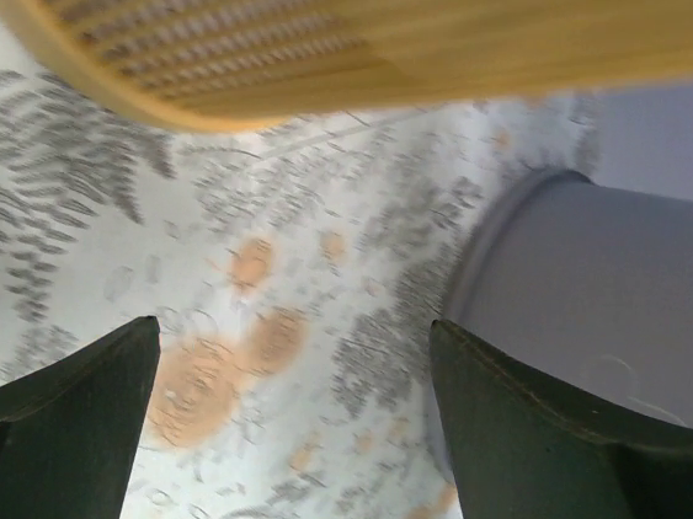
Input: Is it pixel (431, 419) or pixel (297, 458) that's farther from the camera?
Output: pixel (431, 419)
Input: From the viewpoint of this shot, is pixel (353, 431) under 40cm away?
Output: yes
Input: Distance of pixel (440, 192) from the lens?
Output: approximately 30cm
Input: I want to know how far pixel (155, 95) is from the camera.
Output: approximately 15cm
